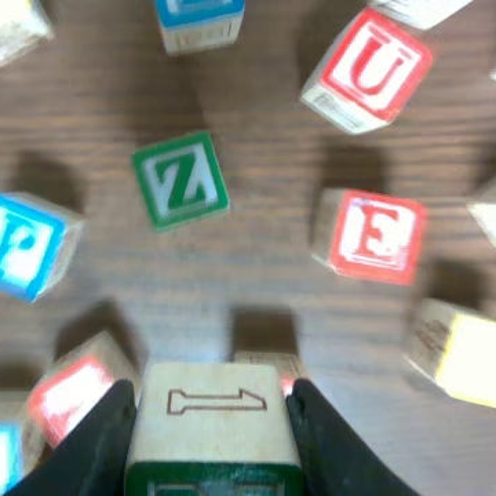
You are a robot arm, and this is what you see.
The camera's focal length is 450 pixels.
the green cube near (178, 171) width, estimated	2.9 centimetres
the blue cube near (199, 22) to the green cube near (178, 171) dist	5.2 centimetres
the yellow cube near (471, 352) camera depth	17.4 centimetres
